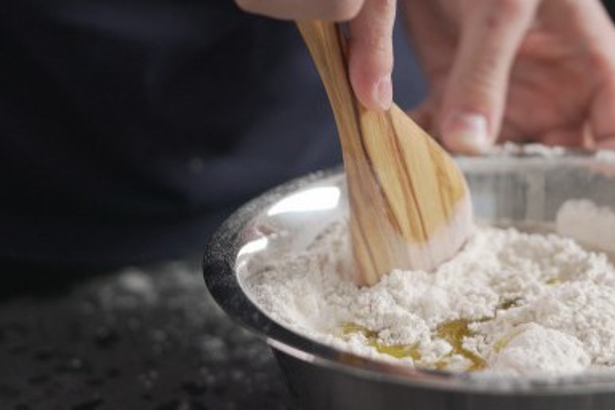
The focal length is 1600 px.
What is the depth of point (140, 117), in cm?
101.8
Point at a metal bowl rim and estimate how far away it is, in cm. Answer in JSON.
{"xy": [526, 386], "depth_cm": 64.4}
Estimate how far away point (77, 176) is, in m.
1.04
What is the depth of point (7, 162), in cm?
102.6
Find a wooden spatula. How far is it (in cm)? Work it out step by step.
Position in the image: (389, 175)
Opposite edges: (316, 21), (431, 268)
Span in pixels = √((431 - 316)² + (268 - 21)²) = 272 px
Real span ≈ 13.6 cm
Distance = focal length × real span / span in pixels = 1600 × 13.6 / 272 = 80.0 cm
